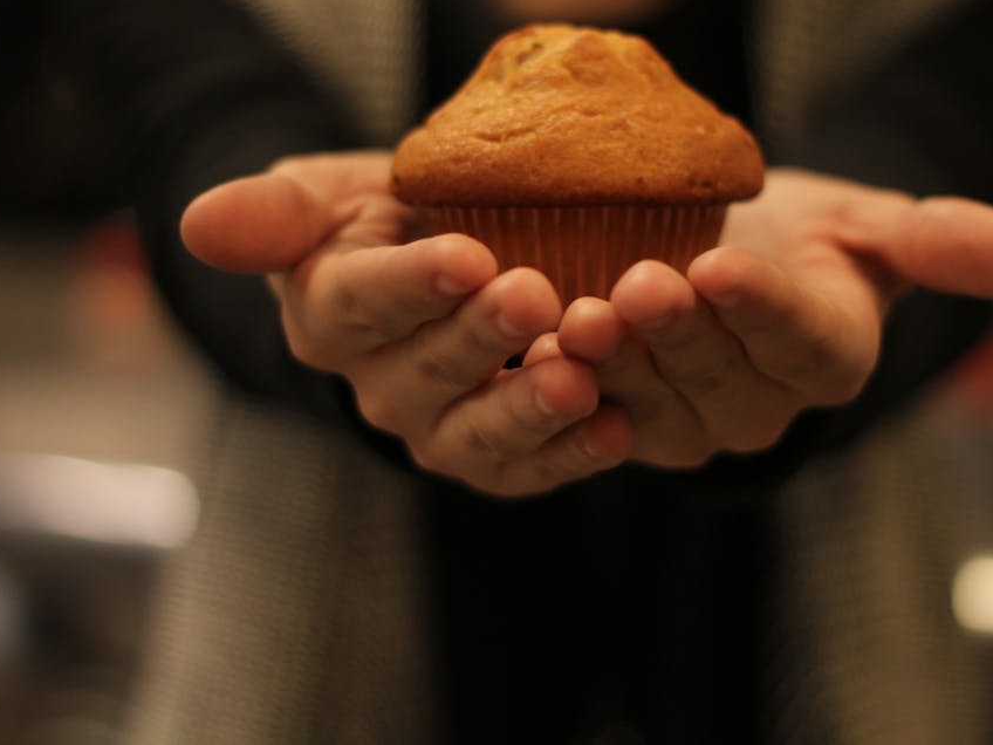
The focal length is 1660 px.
Seen from the camera, the muffin lies at a depth of 328 mm.
The muffin paper liner sits 341 mm from the camera.
Edge to edge, the muffin spans 75 mm.
